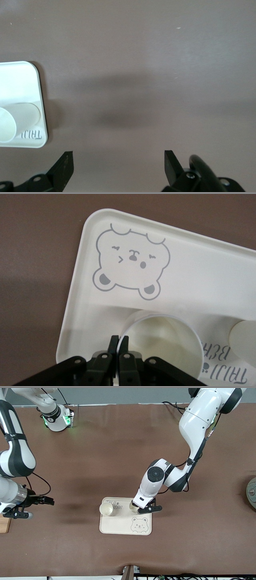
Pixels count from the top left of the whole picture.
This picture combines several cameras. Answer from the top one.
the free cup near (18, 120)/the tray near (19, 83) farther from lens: the tray
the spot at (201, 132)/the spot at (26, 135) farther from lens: the spot at (26, 135)
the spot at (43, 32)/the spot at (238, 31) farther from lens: the spot at (43, 32)
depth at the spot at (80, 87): 362 mm
